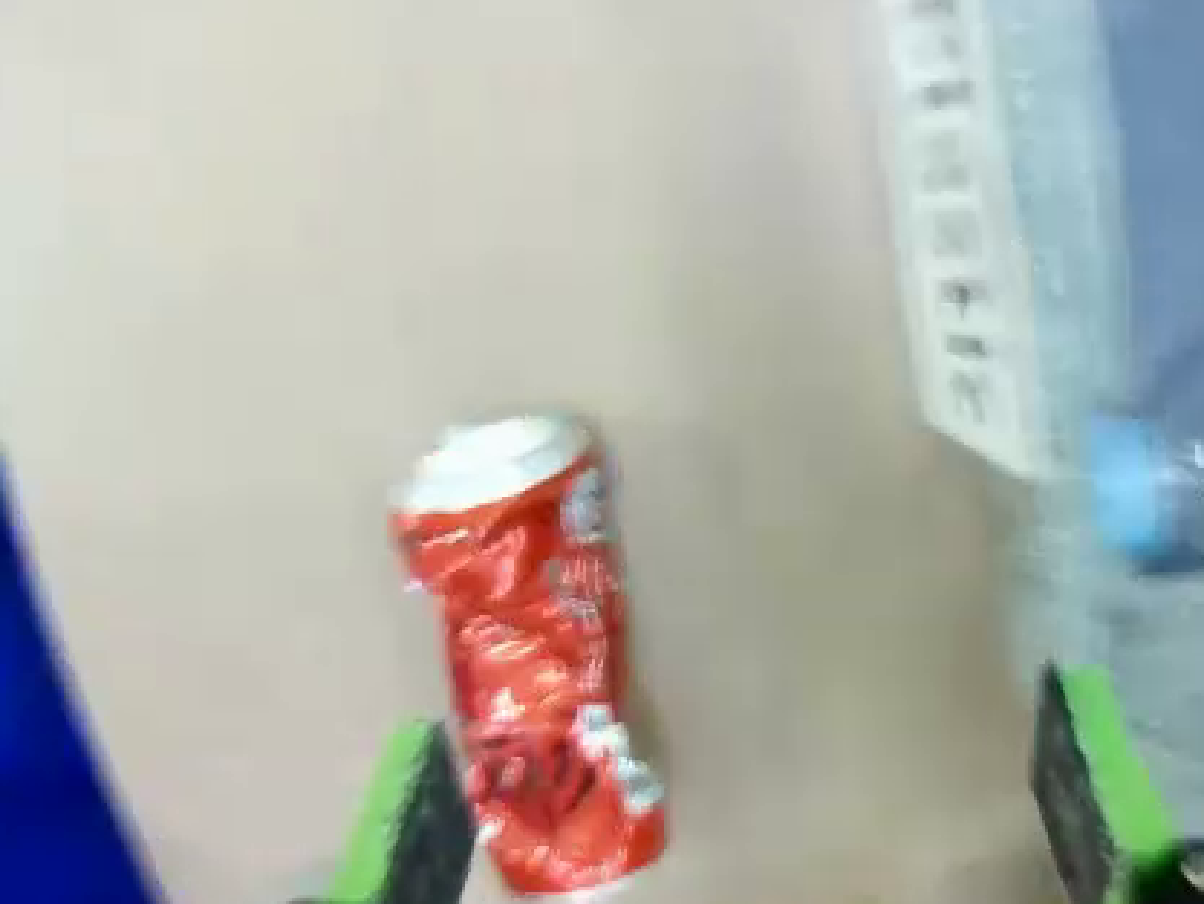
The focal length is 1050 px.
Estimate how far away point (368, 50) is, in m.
0.266
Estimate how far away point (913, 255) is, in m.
0.261
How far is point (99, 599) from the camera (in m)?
0.323
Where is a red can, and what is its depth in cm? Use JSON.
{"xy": [500, 521], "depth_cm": 24.3}
